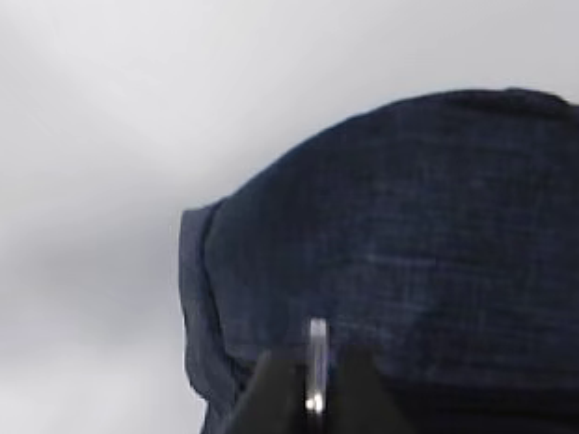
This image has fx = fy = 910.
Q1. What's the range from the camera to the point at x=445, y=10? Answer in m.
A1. 0.413 m

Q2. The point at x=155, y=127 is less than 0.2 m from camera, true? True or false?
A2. False

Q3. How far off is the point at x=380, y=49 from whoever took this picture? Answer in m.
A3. 0.408 m

